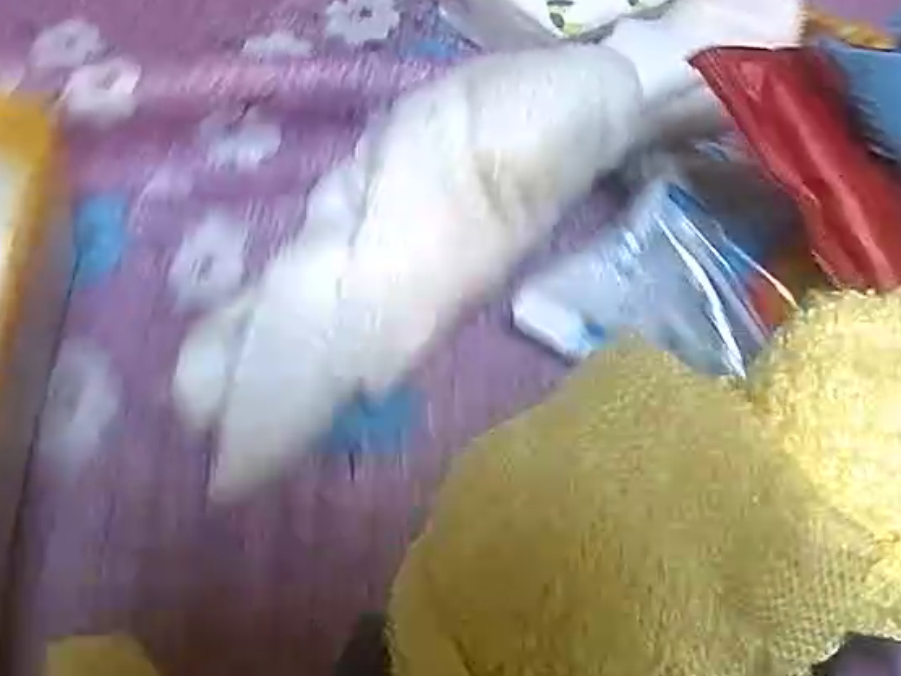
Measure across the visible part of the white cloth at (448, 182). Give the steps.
Real span ≈ 4.4 cm
Edge pixels: (387, 107), (519, 267)
Span in pixels = √((519 − 387)² + (267 − 107)²) = 207 px
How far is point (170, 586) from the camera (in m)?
0.173
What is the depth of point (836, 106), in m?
0.191
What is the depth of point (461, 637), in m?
0.103
